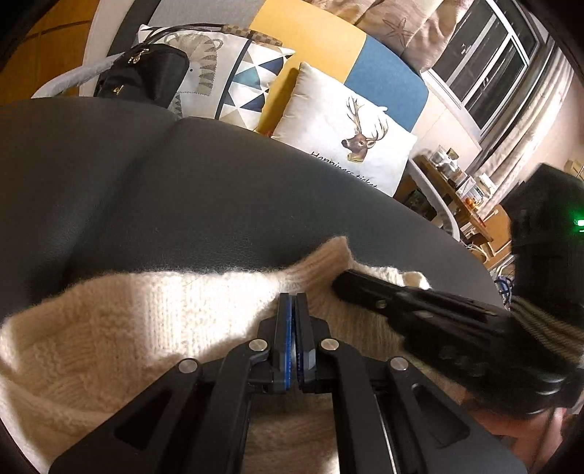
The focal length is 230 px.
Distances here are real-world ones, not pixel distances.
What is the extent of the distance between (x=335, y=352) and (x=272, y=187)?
158 mm

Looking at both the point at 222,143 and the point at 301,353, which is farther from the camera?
the point at 222,143

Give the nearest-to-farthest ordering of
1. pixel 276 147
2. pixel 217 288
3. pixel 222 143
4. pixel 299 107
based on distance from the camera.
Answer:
pixel 217 288
pixel 222 143
pixel 276 147
pixel 299 107

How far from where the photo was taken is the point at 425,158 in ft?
3.58

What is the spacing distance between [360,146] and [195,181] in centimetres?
62.0

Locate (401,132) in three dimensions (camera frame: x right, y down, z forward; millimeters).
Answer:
(414, -407, 675)

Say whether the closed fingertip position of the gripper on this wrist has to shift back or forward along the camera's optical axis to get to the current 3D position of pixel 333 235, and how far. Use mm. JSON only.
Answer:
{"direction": "forward", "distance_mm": 63}

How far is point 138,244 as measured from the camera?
0.11 metres

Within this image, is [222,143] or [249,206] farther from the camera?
[222,143]

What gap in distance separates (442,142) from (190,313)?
1.53 meters

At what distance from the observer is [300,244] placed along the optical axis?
16.9 centimetres

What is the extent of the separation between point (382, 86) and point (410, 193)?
777 mm

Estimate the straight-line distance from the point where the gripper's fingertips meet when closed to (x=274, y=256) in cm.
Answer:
3.4

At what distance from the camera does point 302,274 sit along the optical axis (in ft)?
0.45

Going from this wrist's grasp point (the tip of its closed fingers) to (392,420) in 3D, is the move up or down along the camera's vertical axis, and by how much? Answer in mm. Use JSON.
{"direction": "down", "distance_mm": 20}

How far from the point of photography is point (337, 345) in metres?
0.08

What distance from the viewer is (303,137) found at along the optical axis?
23.98 inches

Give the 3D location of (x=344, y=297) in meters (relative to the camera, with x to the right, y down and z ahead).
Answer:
(0.036, 0.034, 0.137)

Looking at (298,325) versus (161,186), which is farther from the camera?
(161,186)

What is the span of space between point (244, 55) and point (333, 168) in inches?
18.21

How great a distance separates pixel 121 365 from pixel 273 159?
0.746ft

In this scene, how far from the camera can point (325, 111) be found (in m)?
0.57

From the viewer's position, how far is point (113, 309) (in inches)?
2.72

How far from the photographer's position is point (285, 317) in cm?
9.5

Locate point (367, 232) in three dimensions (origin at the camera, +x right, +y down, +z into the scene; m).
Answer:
(0.084, -0.012, 0.226)

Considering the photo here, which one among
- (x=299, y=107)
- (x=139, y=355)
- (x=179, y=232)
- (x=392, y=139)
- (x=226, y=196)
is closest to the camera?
(x=139, y=355)

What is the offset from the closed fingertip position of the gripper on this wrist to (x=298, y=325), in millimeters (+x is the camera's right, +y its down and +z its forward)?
(5, 0, -39)
